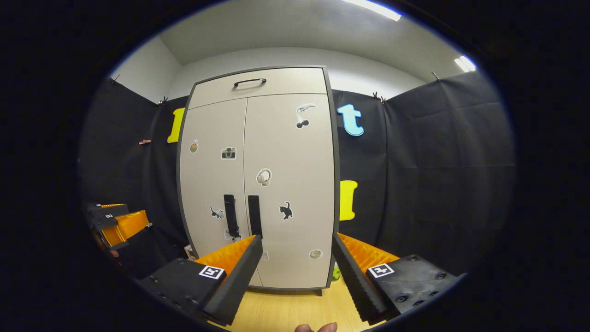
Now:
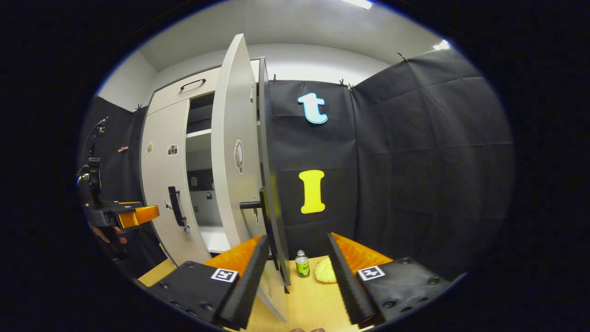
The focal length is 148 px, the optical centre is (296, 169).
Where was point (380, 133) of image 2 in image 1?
[410, 149]
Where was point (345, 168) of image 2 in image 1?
[375, 180]
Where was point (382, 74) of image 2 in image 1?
[415, 92]
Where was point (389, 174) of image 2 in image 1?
[414, 187]
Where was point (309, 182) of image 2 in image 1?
[344, 192]
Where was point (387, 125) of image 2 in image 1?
[416, 142]
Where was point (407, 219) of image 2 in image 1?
[423, 229]
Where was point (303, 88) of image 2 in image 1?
[341, 98]
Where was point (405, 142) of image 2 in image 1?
[430, 159]
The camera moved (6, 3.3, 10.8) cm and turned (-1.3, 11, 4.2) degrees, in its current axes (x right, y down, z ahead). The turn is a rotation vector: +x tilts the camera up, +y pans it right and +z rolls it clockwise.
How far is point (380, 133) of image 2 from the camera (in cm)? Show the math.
In image 1: (410, 149)
Lens distortion: too large to triangulate
Depth by eye ~ 78.1 cm
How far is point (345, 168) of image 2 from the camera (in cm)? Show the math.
In image 1: (375, 180)
Lens distortion: too large to triangulate
Depth by eye ~ 92.9 cm
